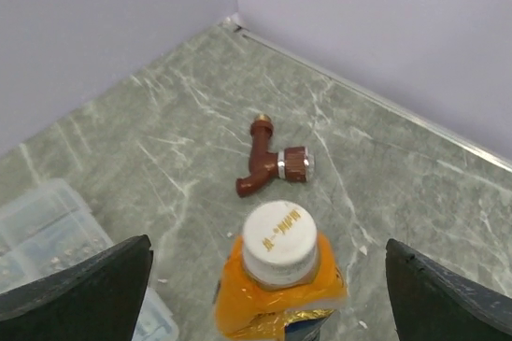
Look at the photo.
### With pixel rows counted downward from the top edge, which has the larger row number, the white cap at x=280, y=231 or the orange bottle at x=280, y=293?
The orange bottle

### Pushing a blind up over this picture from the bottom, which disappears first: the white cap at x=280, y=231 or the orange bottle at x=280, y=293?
The orange bottle

